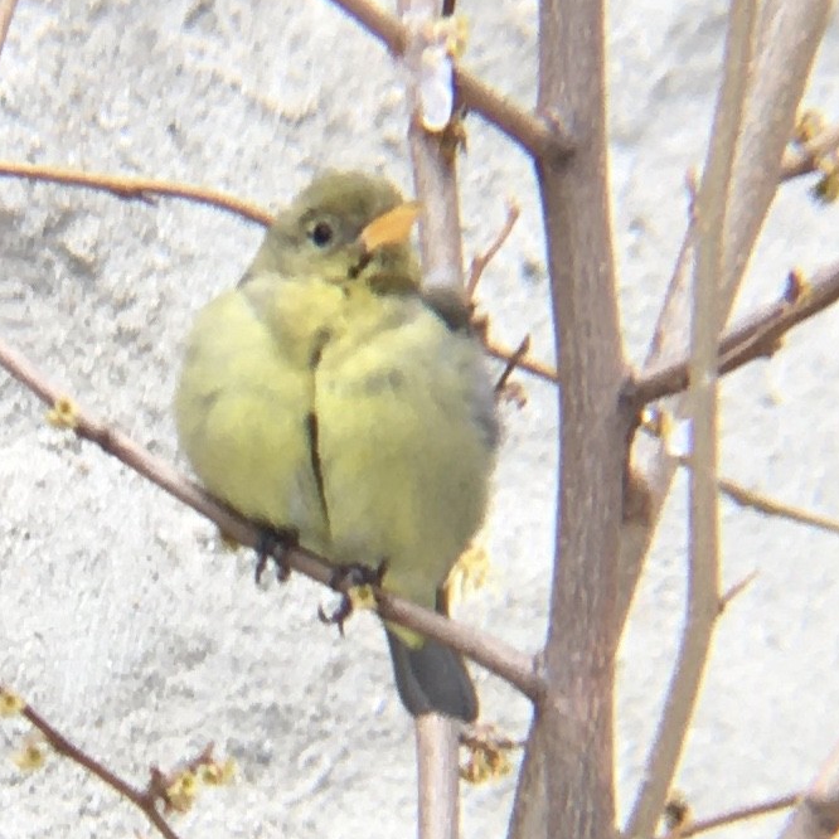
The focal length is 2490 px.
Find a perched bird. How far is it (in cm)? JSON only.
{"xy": [349, 410], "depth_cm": 59.7}
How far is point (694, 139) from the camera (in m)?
0.814
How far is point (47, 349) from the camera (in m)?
0.745
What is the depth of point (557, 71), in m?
0.473
